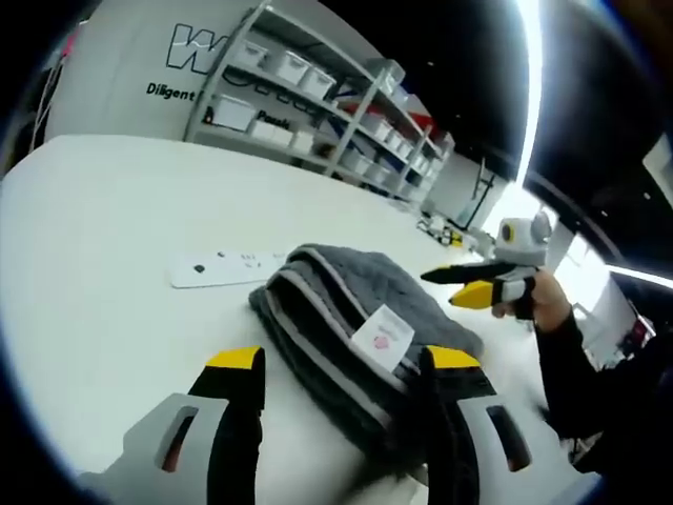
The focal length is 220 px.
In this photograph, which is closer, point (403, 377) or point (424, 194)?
point (403, 377)

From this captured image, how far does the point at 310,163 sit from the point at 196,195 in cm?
280.2

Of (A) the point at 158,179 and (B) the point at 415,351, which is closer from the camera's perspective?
(B) the point at 415,351

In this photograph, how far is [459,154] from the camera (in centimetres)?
509.3

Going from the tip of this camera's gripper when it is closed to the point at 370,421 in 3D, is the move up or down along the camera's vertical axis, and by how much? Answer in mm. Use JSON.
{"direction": "down", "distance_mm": 42}

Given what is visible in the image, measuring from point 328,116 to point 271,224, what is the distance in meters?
2.793

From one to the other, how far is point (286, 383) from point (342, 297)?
0.072 meters

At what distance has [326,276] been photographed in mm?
142

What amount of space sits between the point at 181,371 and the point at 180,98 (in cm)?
237.8

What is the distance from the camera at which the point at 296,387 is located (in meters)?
0.129

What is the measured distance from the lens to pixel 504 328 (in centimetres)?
42.4

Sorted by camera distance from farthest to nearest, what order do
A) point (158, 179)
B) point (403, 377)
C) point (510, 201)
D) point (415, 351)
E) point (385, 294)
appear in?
point (510, 201), point (158, 179), point (385, 294), point (415, 351), point (403, 377)

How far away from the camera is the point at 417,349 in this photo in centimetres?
13.2

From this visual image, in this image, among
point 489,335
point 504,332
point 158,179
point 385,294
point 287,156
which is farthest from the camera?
point 287,156

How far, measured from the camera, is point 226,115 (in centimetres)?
149.5

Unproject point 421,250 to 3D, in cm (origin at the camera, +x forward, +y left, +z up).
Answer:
(64.1, -24.3, 0.4)

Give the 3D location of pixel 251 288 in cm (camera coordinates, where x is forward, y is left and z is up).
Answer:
(19.3, 8.1, -3.4)

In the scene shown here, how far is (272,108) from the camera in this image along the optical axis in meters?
2.048

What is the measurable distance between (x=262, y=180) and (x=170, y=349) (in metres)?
0.472

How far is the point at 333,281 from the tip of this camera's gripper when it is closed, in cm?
3.6

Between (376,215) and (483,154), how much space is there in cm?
533.7

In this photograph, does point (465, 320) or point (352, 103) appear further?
point (352, 103)

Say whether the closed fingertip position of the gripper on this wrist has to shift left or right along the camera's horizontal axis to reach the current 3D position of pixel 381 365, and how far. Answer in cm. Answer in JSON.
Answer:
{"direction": "right", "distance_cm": 2.4}

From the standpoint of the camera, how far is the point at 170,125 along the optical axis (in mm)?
1405

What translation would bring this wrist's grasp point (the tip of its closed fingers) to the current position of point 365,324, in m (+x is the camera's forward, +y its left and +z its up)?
(0.001, -0.017, 0.008)

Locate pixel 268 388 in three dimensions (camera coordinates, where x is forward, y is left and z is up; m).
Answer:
(0.119, 0.046, -0.088)

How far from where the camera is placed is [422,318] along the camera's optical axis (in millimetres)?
171
